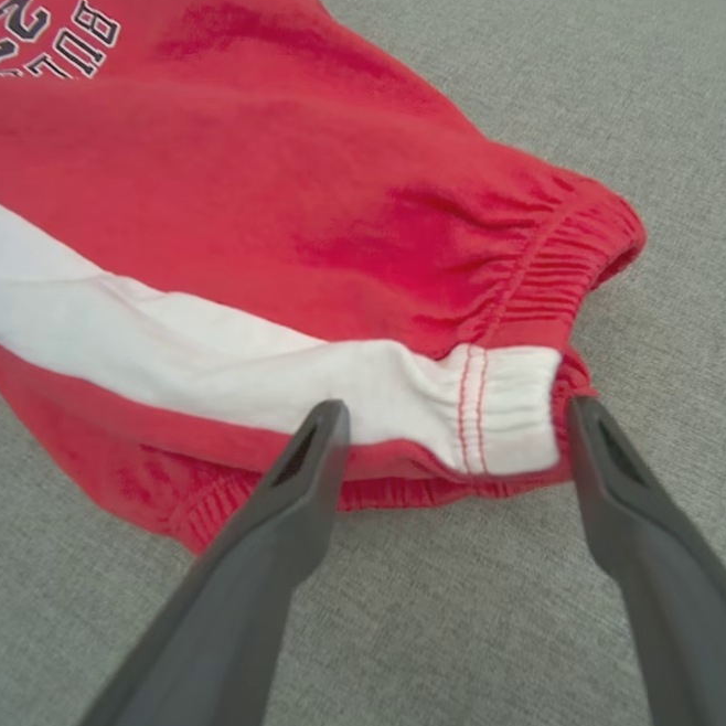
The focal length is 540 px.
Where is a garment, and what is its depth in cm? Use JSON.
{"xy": [222, 235], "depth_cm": 15.1}
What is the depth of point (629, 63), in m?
0.235
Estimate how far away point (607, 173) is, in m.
0.203
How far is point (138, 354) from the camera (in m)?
0.126
